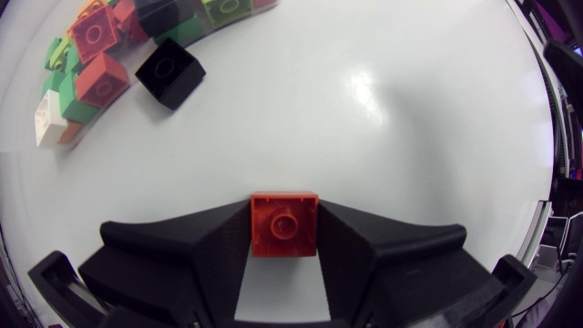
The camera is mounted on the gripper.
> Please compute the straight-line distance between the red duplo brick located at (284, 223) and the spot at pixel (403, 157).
About 3.5 inches
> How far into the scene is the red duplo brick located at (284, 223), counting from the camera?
About 3.8 inches
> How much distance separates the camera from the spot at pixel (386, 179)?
About 4.7 inches
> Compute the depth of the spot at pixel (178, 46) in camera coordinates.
About 3.8 inches
